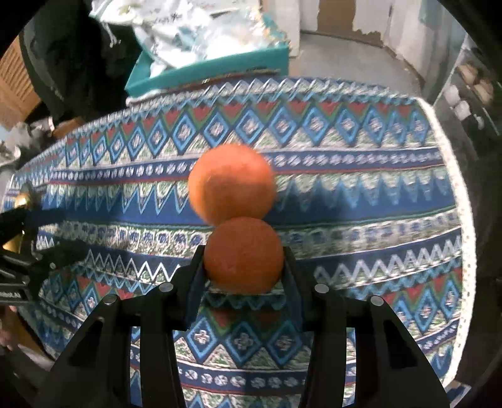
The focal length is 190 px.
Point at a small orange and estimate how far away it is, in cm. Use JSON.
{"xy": [243, 252], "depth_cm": 9.0}
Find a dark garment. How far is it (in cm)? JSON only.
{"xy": [100, 72], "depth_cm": 37.6}
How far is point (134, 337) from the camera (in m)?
0.13
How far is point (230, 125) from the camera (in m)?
0.20
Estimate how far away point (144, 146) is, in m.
0.21
